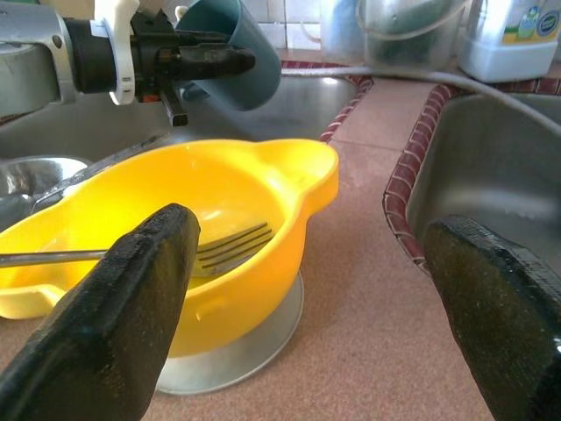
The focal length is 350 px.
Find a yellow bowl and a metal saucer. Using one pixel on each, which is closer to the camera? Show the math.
Yellow bowl: pixel (238, 184), depth ~ 18.7 cm
Metal saucer: pixel (213, 370), depth ~ 14.1 cm
Comparison: 14.1 < 18.7
Closer to the camera: metal saucer
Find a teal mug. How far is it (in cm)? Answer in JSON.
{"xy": [246, 91], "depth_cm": 32.7}
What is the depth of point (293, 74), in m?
0.480
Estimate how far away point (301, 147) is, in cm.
17.3
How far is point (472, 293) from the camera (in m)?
0.077
